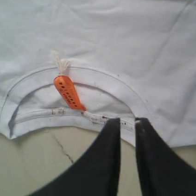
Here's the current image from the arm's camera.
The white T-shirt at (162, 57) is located 5 inches from the end effector's fingertips.
